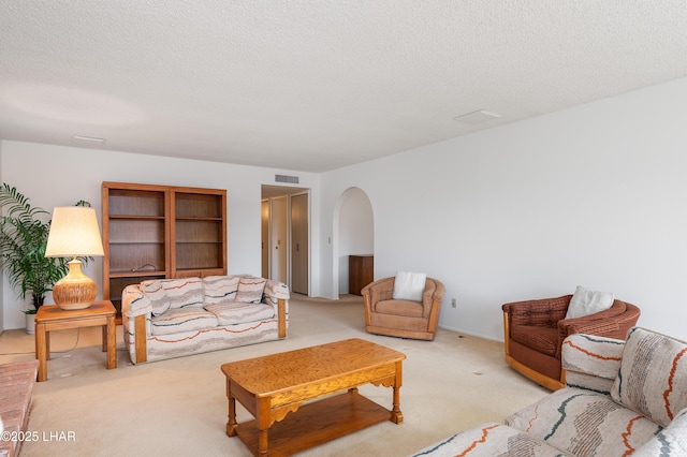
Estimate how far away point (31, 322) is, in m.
5.01
